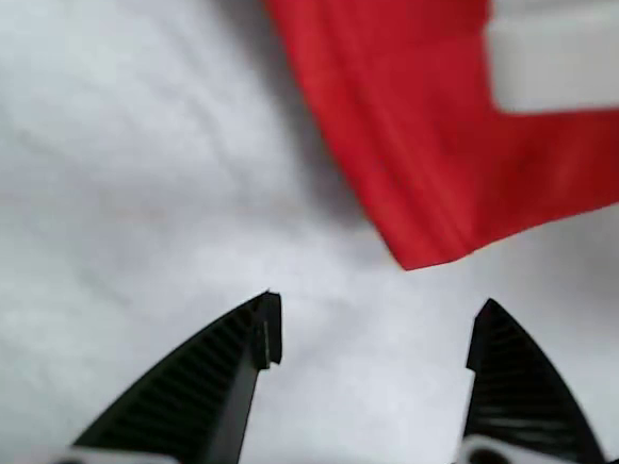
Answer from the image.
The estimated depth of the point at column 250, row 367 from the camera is 11 cm.
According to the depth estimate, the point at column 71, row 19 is 13 cm from the camera.
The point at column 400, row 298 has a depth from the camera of 19 cm.
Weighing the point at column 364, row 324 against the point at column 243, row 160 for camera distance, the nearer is the point at column 243, row 160.
